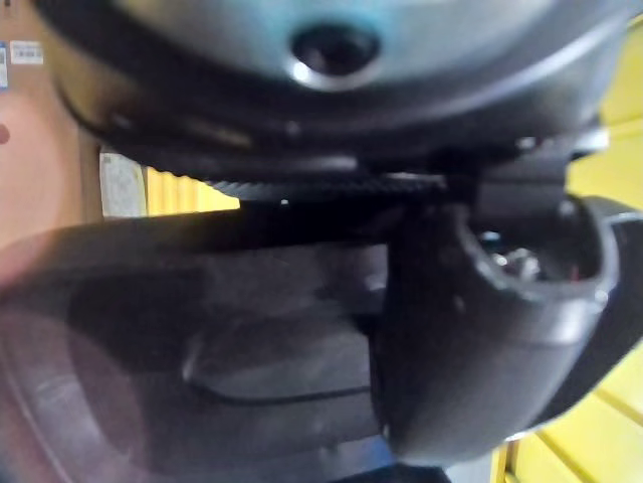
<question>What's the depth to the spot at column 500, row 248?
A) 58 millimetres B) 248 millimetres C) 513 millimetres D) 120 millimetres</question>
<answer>A) 58 millimetres</answer>
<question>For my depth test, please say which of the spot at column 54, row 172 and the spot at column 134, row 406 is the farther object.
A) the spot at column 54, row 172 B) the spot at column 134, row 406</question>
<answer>A) the spot at column 54, row 172</answer>
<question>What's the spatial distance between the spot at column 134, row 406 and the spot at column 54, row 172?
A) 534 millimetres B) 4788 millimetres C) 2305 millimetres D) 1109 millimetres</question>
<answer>A) 534 millimetres</answer>
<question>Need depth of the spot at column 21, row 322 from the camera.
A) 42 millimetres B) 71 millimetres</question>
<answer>B) 71 millimetres</answer>
